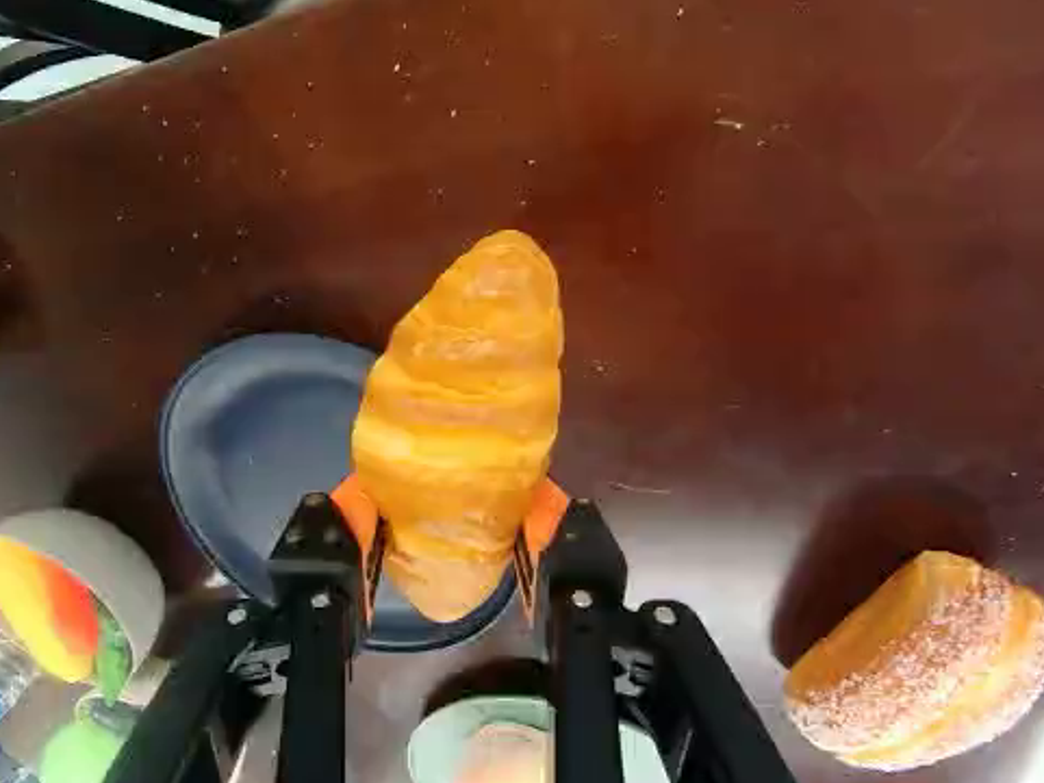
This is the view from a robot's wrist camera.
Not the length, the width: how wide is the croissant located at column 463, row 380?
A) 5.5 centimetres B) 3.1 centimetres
A
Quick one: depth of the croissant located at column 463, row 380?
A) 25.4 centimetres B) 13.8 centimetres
B
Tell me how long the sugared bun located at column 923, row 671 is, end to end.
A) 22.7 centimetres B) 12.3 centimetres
B
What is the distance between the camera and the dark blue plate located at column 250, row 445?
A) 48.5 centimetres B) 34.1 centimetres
B
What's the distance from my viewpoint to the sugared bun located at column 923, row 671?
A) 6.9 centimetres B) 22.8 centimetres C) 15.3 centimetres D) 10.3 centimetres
B
